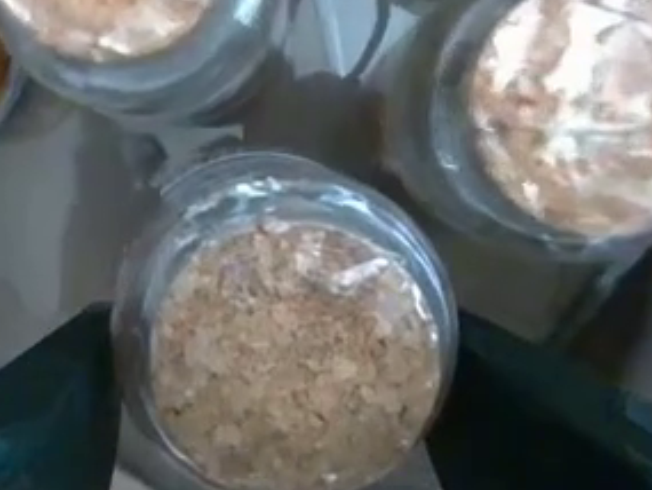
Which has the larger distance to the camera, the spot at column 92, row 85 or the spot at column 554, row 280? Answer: That would be the spot at column 554, row 280.
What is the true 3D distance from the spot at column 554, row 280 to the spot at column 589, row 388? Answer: Approximately 78 mm.
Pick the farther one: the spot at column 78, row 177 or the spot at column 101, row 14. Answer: the spot at column 78, row 177
